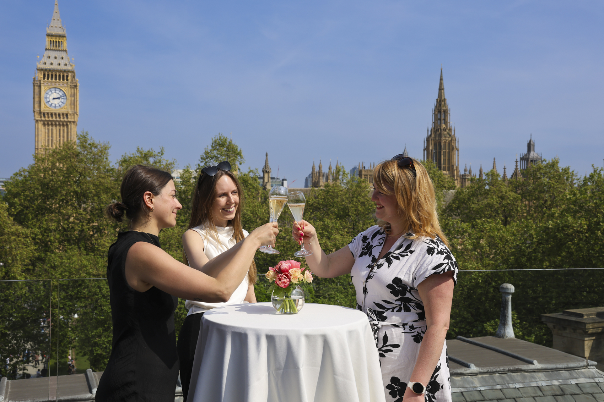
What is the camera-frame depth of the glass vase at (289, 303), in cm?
248.6
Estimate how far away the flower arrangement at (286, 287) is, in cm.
248.4
